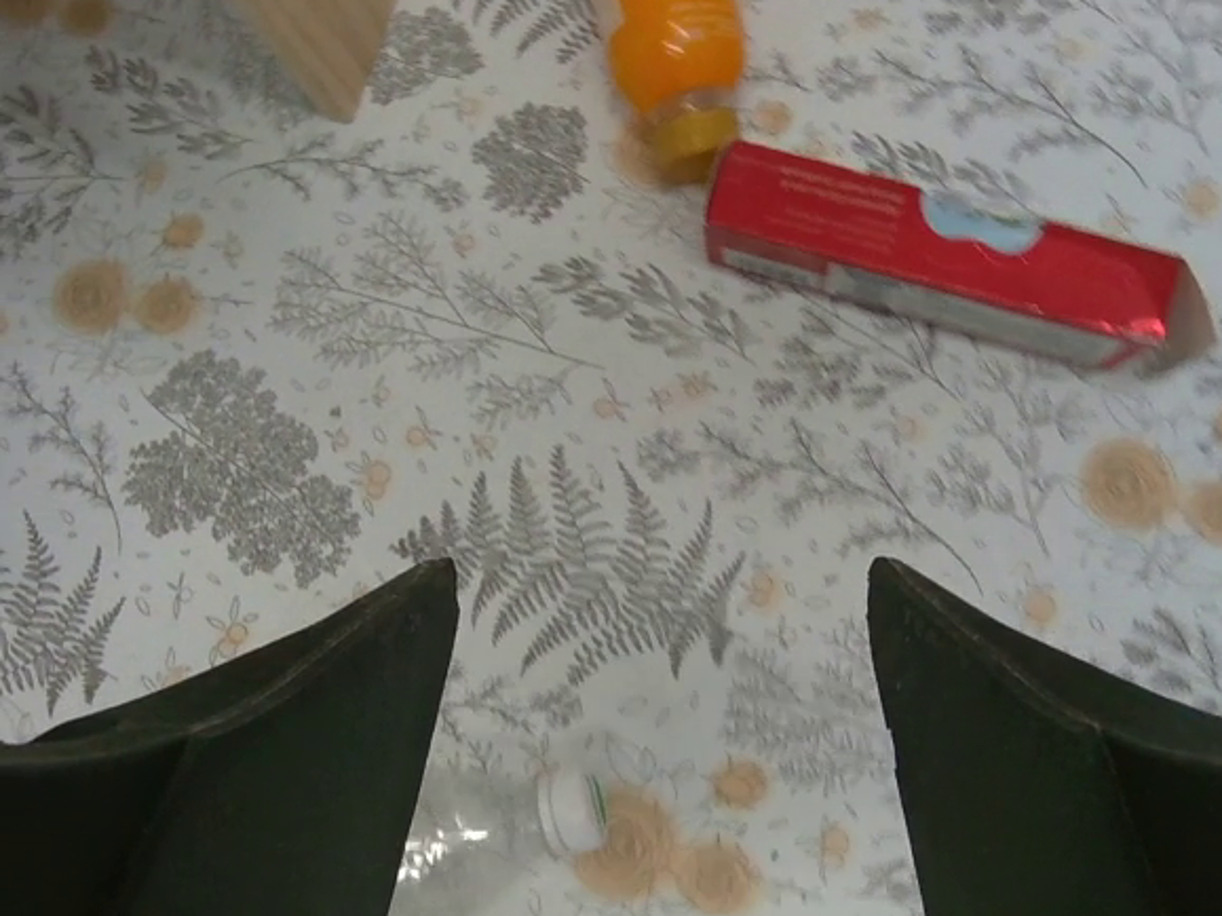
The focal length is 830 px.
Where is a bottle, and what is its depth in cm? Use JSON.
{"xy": [670, 20], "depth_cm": 34.5}
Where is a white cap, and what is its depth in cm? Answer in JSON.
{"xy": [570, 798], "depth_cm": 30.8}
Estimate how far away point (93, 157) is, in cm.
42.0
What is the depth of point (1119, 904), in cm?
6.6
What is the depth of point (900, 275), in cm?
33.0
